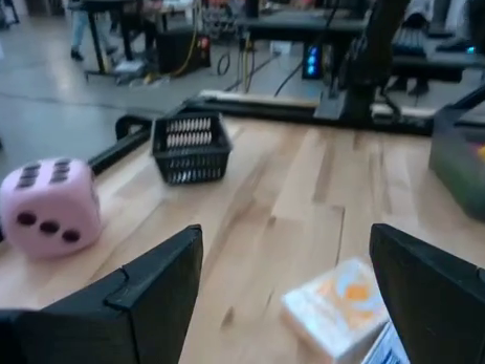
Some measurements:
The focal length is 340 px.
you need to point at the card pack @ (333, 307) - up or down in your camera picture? down
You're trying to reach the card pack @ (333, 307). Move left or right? right
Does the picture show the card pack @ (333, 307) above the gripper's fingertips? no
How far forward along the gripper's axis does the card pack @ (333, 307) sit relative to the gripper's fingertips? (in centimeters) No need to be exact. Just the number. 13
